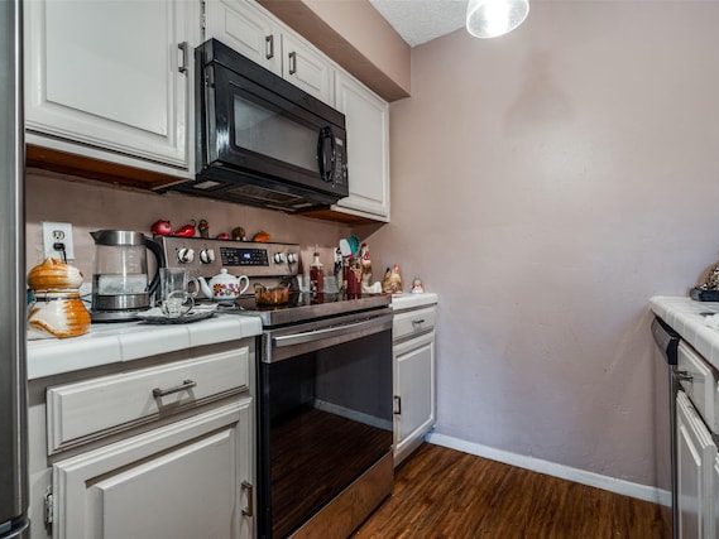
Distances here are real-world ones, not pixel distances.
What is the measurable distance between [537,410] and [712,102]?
1.50m

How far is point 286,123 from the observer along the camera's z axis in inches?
59.7

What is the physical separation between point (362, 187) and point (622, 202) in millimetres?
1201

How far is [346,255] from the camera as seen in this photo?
2.29 metres

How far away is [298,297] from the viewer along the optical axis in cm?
166

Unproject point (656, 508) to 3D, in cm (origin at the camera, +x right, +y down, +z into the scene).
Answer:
(122, 98, 160)

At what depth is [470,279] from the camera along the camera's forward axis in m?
2.07

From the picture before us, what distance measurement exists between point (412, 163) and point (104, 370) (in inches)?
74.7

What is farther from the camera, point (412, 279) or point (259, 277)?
point (412, 279)

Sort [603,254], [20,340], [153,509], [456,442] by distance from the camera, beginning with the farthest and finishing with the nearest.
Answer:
1. [456,442]
2. [603,254]
3. [153,509]
4. [20,340]

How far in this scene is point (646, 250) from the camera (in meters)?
1.66

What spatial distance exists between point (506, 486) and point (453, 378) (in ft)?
1.83

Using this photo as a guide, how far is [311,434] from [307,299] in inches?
20.0

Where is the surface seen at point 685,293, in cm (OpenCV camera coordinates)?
(134, 10, 160)

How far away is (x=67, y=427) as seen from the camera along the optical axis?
2.33 ft

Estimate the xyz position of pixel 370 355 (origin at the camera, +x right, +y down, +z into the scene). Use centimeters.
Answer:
(4, 35, 154)

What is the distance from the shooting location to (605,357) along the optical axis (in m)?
1.74

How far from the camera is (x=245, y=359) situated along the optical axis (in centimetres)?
105

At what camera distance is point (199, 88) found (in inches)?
49.0

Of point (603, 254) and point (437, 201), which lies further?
point (437, 201)

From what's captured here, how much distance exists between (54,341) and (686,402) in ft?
5.02

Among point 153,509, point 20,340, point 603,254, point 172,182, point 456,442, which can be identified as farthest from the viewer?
point 456,442
